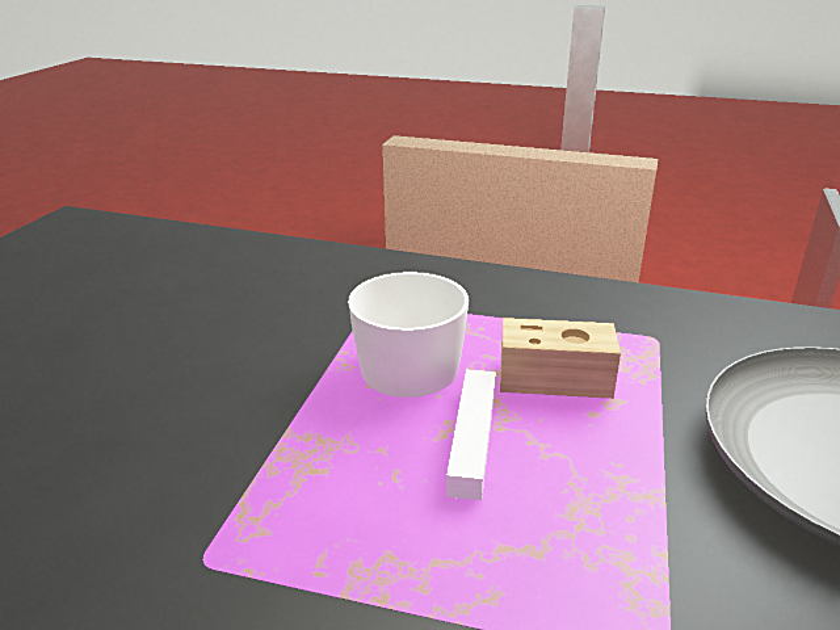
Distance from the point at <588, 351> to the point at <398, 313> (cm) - 17.8 cm
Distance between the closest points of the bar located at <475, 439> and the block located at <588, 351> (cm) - 0.4 cm
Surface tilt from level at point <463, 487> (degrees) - 90°
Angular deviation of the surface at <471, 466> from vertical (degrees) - 90°
